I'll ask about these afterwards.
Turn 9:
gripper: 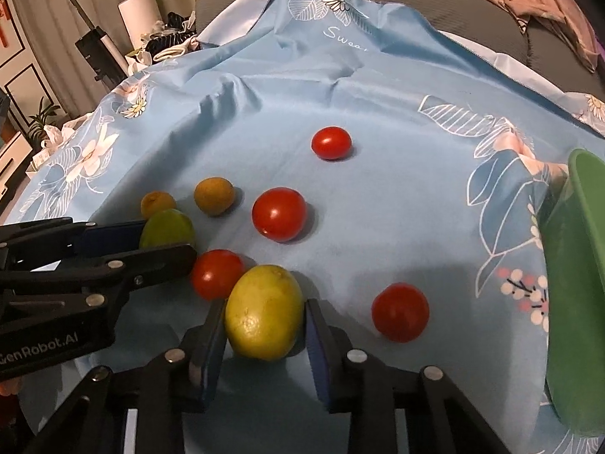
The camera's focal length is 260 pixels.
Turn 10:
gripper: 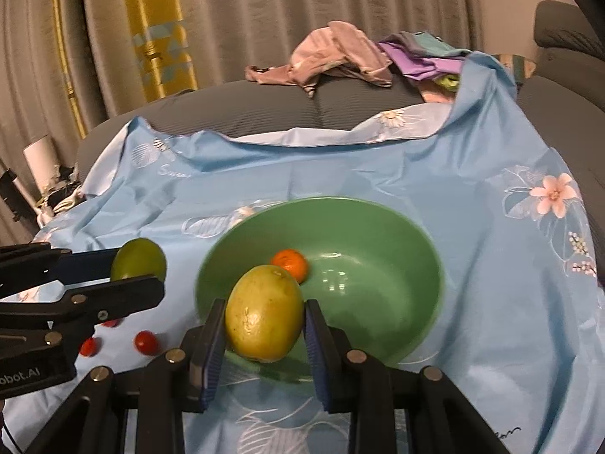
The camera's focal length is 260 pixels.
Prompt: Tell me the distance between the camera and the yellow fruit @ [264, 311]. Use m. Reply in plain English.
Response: Roughly 0.098 metres.

